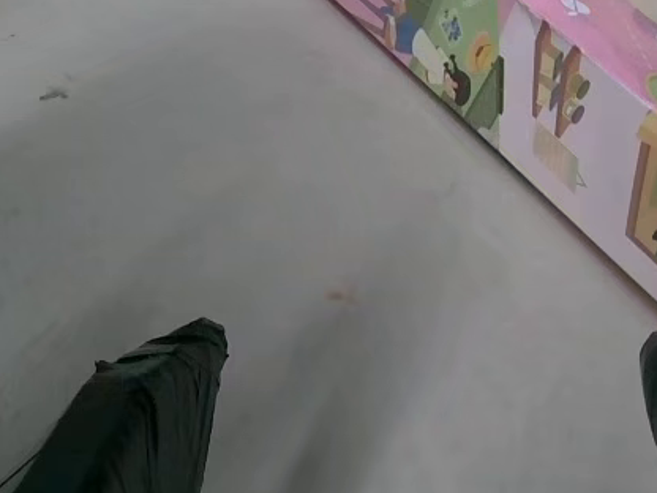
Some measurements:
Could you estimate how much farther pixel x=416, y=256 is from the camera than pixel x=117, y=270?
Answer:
by 2.7 centimetres
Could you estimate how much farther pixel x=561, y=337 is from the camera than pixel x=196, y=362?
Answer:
by 8.7 centimetres
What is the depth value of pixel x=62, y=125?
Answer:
It's about 19.2 centimetres away.
